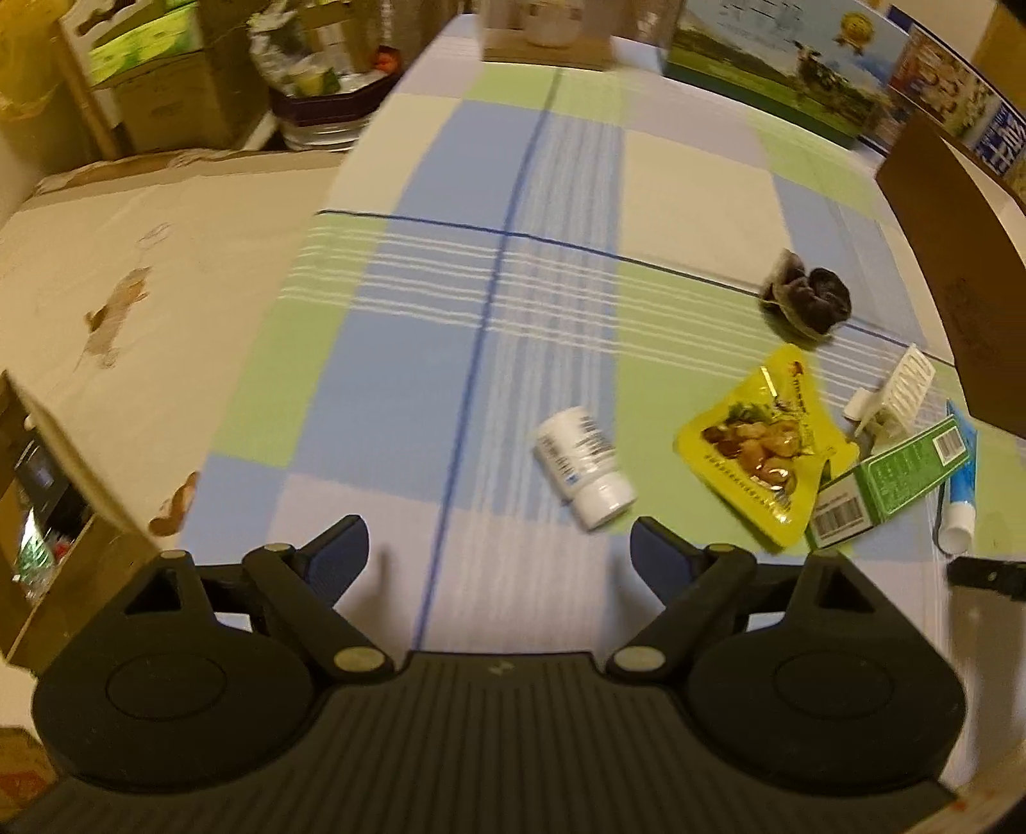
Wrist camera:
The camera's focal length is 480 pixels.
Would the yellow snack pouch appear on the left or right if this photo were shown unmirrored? right
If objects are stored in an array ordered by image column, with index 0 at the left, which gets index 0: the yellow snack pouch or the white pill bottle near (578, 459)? the white pill bottle
